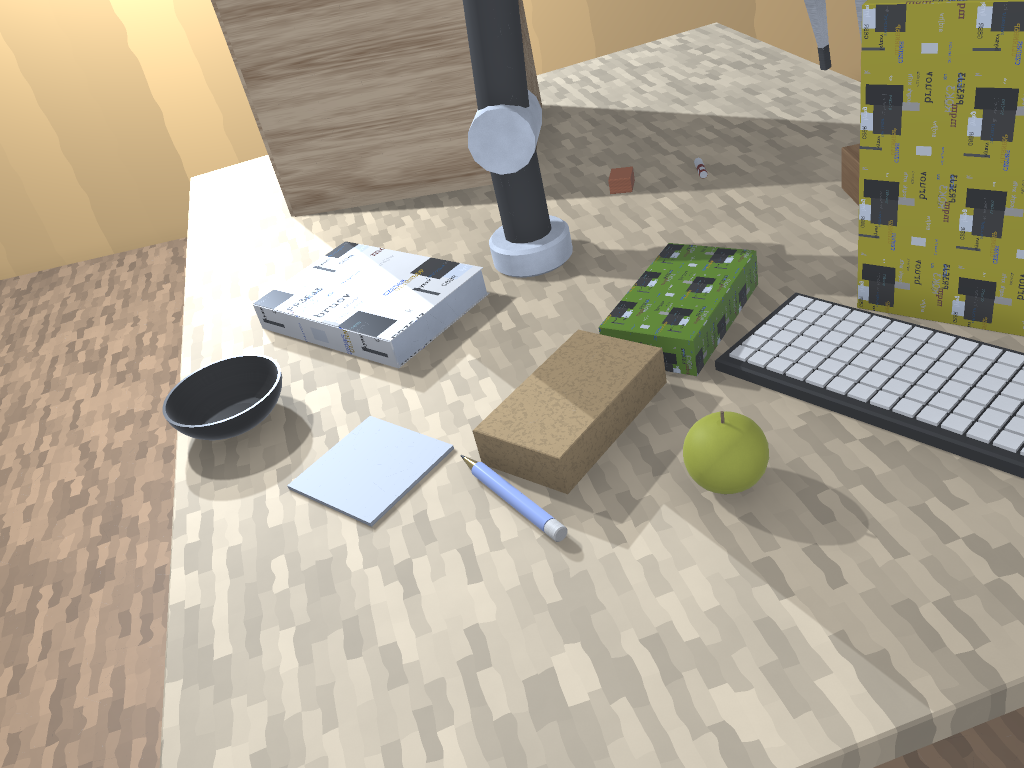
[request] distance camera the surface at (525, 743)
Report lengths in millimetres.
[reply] Roughly 562 mm
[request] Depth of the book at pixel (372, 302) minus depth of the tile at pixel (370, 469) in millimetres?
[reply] Roughly 189 mm
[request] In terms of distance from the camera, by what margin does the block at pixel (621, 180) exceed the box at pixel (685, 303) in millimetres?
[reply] Roughly 307 mm
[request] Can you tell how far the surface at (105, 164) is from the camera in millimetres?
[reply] Roughly 3142 mm
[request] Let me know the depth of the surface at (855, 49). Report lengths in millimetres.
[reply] Roughly 3155 mm
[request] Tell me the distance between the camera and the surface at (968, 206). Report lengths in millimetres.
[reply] Roughly 745 mm
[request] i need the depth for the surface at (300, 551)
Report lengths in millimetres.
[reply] Roughly 745 mm
